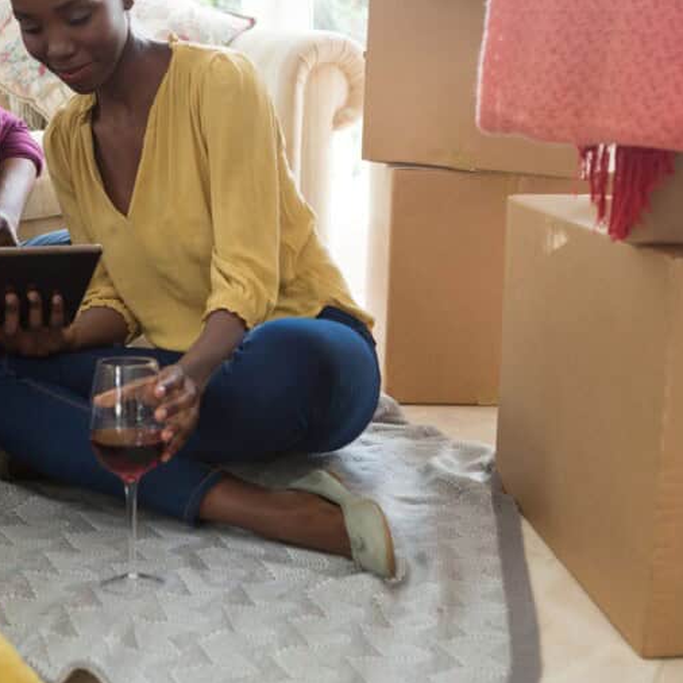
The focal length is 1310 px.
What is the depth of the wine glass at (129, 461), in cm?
120.1
